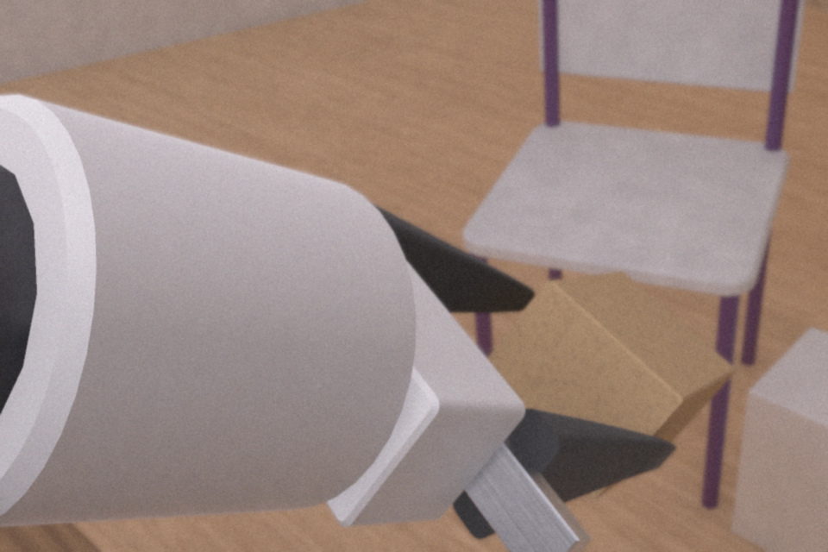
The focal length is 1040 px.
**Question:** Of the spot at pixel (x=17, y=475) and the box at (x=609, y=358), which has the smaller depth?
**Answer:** spot at pixel (x=17, y=475)

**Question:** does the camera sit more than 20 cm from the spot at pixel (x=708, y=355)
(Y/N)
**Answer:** Y

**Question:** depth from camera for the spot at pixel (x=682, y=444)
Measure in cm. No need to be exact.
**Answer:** 182

